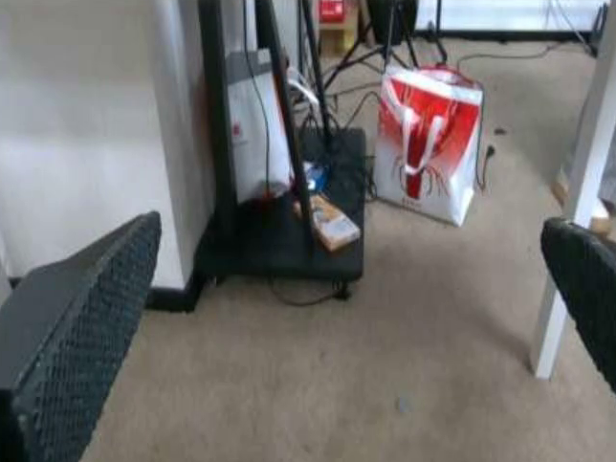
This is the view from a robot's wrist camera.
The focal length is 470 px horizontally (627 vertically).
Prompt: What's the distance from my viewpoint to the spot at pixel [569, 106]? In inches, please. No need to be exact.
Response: 80

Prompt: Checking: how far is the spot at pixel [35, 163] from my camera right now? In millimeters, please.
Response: 1017

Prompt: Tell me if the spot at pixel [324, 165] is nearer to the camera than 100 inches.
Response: Yes.

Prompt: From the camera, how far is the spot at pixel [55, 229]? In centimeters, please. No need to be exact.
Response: 108

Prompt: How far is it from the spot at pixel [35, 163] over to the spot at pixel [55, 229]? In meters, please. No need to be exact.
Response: 0.13

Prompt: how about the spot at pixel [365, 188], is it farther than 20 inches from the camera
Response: Yes.

